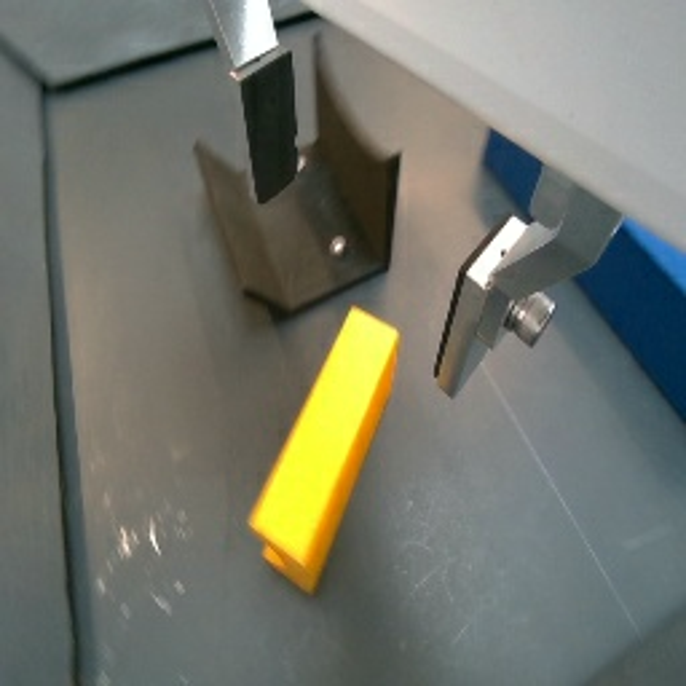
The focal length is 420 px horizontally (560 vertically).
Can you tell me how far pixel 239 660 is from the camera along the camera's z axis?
0.647 feet

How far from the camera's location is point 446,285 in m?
0.294

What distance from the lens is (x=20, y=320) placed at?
0.259m

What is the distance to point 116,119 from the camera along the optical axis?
38.6cm

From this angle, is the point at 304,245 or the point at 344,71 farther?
the point at 344,71

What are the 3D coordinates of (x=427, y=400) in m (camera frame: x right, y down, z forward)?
(0.056, 0.026, 0.255)

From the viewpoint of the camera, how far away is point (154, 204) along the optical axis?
334mm

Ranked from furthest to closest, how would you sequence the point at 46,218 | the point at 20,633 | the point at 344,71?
the point at 344,71 → the point at 46,218 → the point at 20,633

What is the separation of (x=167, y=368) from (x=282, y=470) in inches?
4.73

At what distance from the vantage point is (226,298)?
292 mm

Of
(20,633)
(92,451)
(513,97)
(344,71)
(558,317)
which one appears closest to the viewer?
(513,97)

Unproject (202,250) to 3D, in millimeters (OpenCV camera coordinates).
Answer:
(-99, -52, 312)

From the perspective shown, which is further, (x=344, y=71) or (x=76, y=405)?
(x=344, y=71)

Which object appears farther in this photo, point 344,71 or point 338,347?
point 344,71

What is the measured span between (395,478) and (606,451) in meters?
0.124

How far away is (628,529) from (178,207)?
34.0cm

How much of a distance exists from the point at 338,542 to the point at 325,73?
0.238 metres

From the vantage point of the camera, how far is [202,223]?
0.325 m

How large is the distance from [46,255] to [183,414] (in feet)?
0.494

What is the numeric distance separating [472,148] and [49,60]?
400 mm

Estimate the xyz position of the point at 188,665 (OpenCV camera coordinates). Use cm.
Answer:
(-6.9, 11.5, 19.6)

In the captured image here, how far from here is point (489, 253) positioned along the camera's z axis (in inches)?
4.54

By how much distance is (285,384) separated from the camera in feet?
0.859
